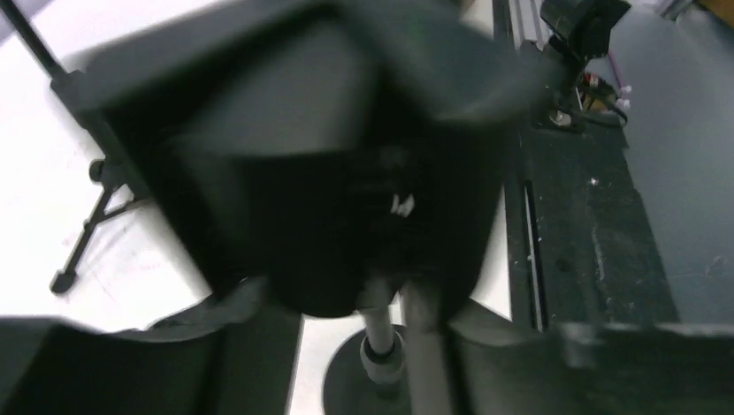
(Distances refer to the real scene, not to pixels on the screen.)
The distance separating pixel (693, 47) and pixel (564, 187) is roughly 46 centimeters.
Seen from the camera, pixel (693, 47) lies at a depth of 65 centimeters.
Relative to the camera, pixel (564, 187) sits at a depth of 46 centimeters.
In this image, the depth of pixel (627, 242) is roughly 42 centimeters.
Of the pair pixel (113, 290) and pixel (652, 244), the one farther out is pixel (652, 244).
